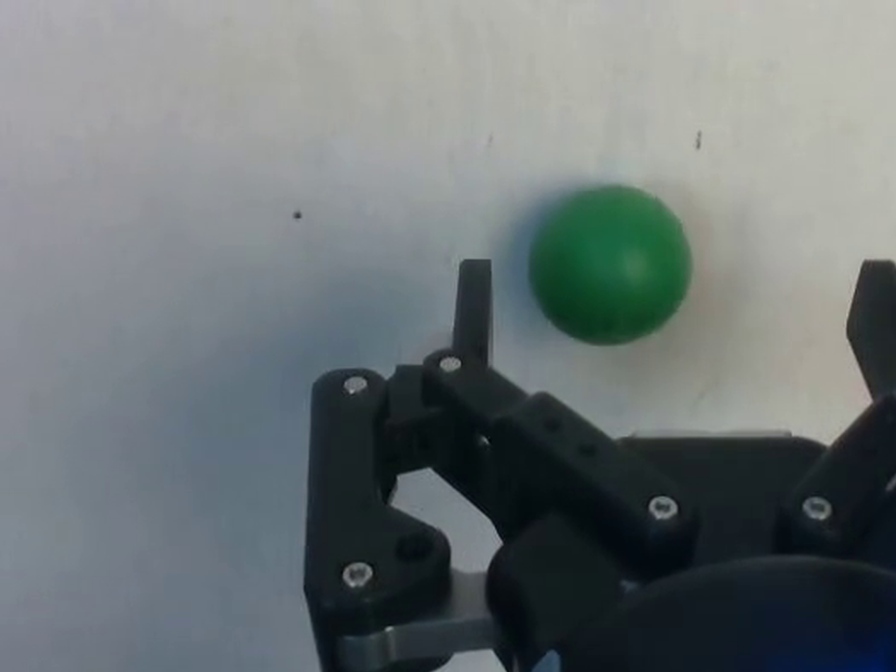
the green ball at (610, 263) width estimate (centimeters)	4
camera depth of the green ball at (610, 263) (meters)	0.27
